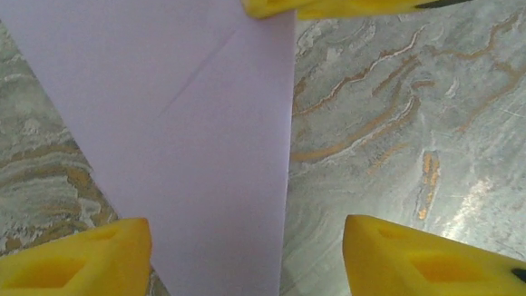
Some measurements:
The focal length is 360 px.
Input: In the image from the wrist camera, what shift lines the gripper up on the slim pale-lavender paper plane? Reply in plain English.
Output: 4 cm to the left and 3 cm up to line up with the slim pale-lavender paper plane.
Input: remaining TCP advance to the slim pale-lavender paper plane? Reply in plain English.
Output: 4 cm forward.
